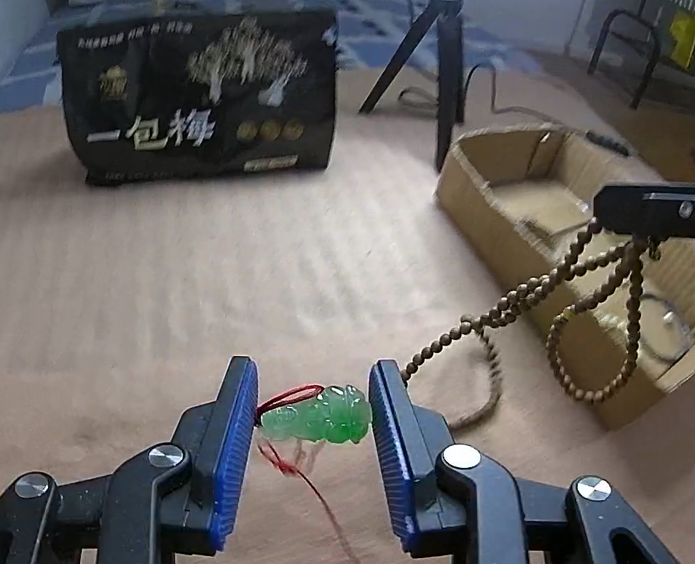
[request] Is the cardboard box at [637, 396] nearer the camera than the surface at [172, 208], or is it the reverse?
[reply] the cardboard box at [637, 396]
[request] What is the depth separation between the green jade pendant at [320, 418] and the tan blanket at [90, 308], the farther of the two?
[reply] 15.7 centimeters
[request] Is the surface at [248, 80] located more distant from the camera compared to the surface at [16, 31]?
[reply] no
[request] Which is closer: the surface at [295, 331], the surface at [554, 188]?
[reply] the surface at [295, 331]
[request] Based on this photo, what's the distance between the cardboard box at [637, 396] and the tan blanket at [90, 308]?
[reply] 36.8 centimeters
